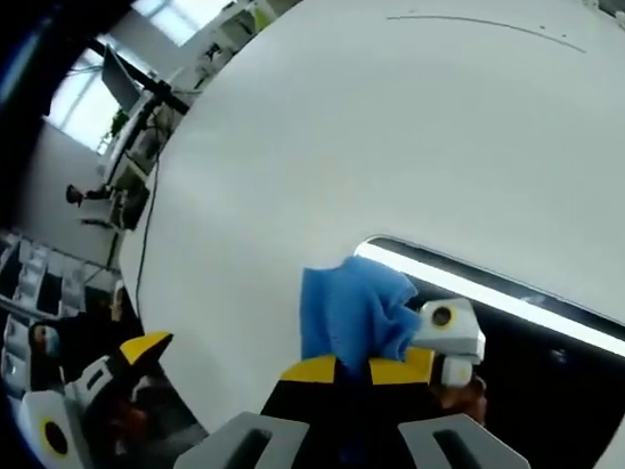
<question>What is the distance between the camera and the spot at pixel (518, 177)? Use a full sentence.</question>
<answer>From where the picture was taken, the spot at pixel (518, 177) is about 0.110 meters away.</answer>
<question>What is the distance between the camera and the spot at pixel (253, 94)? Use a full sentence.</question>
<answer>From where the picture was taken, the spot at pixel (253, 94) is about 0.321 meters away.</answer>
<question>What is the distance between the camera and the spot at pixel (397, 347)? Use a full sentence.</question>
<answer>From where the picture was taken, the spot at pixel (397, 347) is about 0.092 meters away.</answer>
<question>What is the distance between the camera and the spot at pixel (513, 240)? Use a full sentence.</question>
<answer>From where the picture was taken, the spot at pixel (513, 240) is about 0.103 meters away.</answer>
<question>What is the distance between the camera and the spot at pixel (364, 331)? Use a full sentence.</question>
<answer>From where the picture was taken, the spot at pixel (364, 331) is about 0.096 meters away.</answer>
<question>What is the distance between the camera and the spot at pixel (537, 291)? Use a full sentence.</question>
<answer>From where the picture was taken, the spot at pixel (537, 291) is about 0.085 meters away.</answer>
